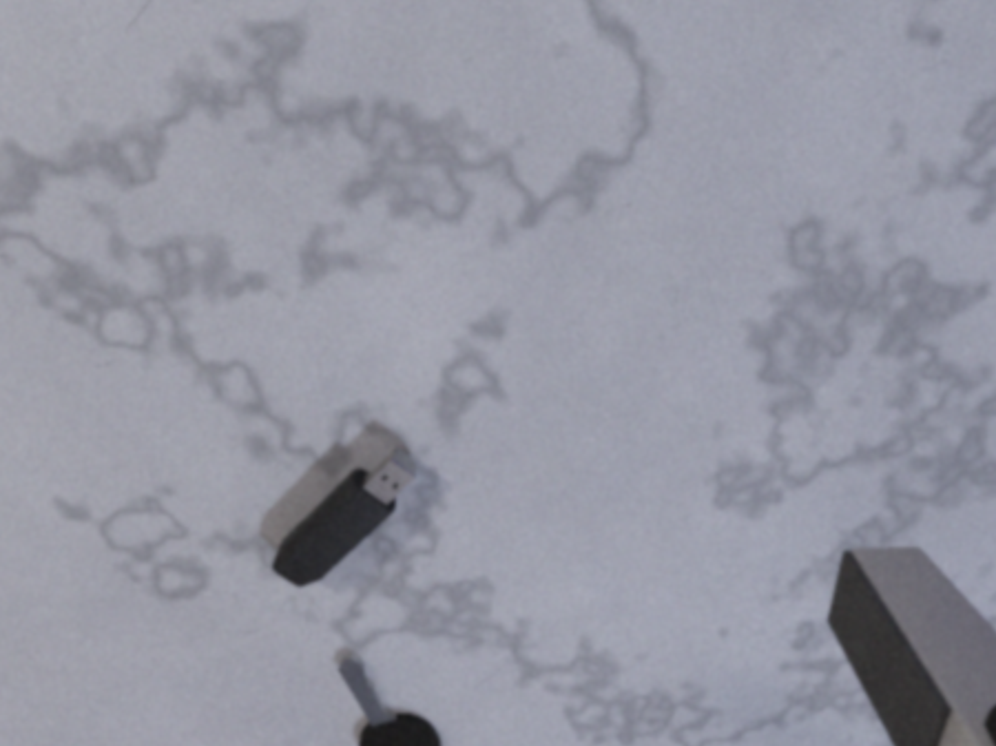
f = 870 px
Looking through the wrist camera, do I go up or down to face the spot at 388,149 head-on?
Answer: up
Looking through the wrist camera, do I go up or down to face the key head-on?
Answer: down
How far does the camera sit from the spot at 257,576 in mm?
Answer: 249mm
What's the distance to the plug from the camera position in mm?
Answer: 228mm
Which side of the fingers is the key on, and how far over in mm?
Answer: left by 18mm
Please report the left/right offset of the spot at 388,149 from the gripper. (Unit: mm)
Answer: left by 7mm
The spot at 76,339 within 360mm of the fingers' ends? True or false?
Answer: true
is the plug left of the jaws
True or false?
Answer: true
